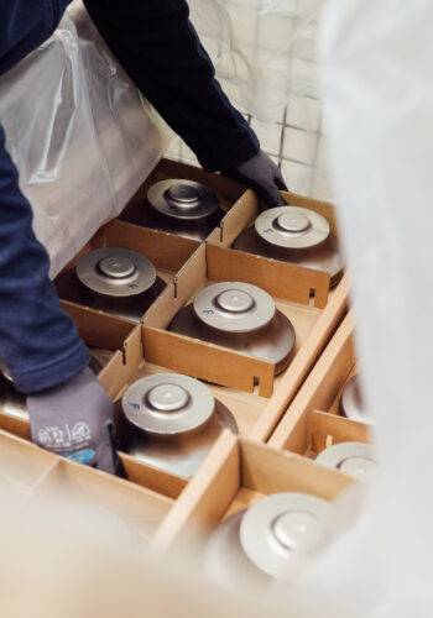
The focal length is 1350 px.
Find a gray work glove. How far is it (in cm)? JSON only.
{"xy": [76, 422], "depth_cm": 169.5}
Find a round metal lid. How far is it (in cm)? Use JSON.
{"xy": [167, 403], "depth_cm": 180.9}
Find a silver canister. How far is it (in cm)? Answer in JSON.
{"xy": [266, 539], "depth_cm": 149.5}
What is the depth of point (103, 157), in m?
2.10
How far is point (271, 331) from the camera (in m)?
1.98
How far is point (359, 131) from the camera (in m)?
1.23
